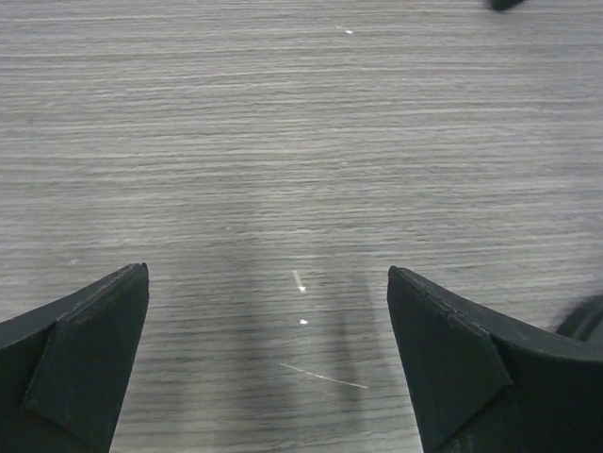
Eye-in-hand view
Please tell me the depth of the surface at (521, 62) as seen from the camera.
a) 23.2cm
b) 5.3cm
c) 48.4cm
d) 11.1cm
a) 23.2cm
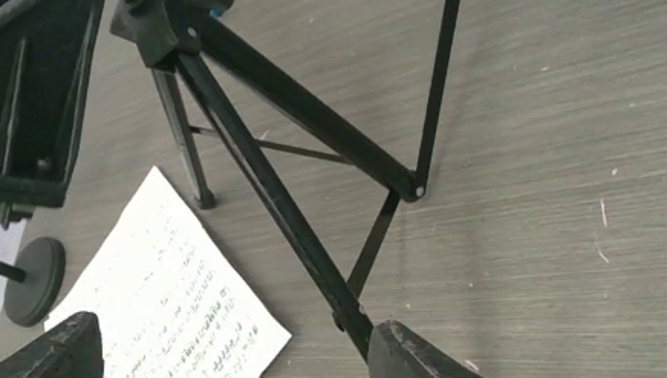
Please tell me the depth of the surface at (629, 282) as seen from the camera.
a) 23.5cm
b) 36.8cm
b) 36.8cm
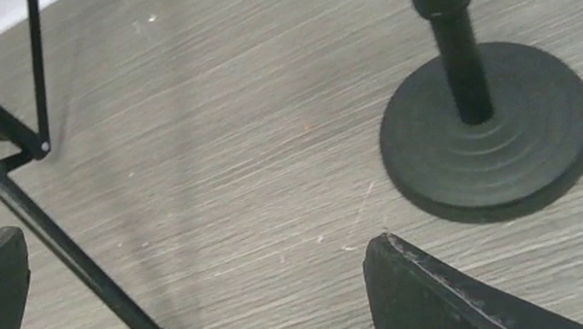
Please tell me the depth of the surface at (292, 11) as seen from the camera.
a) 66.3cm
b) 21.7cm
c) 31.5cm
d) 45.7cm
d) 45.7cm
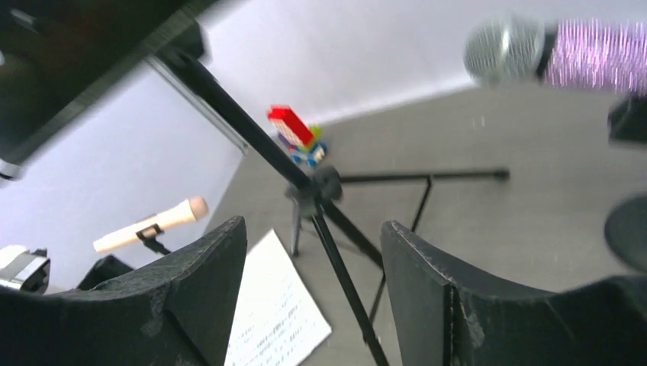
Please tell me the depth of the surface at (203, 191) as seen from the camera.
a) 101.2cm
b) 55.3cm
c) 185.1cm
a) 101.2cm
